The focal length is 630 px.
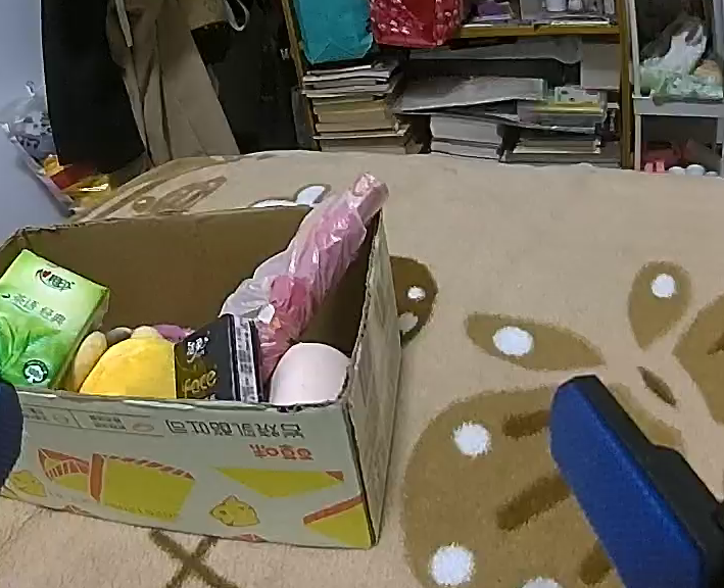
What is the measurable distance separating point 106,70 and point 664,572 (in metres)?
1.32

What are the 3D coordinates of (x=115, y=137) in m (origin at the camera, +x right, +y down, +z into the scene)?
(-0.520, -0.325, 1.232)

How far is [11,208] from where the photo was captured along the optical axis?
130.2 centimetres

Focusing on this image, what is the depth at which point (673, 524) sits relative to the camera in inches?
2.92

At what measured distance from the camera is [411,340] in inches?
16.02

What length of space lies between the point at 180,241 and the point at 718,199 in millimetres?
448

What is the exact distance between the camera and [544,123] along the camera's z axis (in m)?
1.19

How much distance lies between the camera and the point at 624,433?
3.69 inches

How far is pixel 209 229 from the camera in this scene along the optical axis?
0.35 meters

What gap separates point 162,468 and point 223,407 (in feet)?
0.20

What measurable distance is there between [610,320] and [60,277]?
331mm

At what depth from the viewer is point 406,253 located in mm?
498

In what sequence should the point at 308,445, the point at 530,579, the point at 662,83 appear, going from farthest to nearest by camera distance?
the point at 662,83 → the point at 530,579 → the point at 308,445

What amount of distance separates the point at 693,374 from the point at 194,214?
31.0 centimetres

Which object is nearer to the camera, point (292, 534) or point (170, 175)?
point (292, 534)

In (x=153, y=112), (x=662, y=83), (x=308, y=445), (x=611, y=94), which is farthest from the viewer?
(x=153, y=112)

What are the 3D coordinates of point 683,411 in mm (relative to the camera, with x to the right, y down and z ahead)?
(180, 71, 317)

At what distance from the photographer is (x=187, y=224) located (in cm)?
35.3

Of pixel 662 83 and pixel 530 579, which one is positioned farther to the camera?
pixel 662 83

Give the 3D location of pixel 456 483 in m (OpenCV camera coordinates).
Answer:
(0.050, 0.098, 0.313)

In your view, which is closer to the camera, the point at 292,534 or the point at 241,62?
the point at 292,534

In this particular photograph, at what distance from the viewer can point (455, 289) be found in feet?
1.47

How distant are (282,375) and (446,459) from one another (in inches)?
4.12
